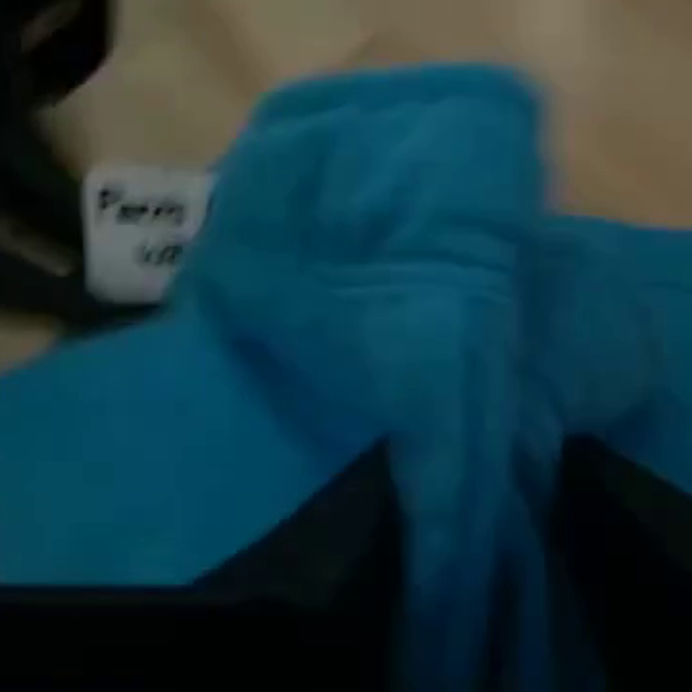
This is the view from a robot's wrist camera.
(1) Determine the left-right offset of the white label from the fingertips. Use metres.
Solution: left by 0.085m
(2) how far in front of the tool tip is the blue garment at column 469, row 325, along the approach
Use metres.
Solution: 0.009m
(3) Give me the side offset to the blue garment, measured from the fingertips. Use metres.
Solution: left by 0.003m
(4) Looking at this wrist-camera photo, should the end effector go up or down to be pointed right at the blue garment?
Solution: up
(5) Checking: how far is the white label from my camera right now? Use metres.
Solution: 0.164m
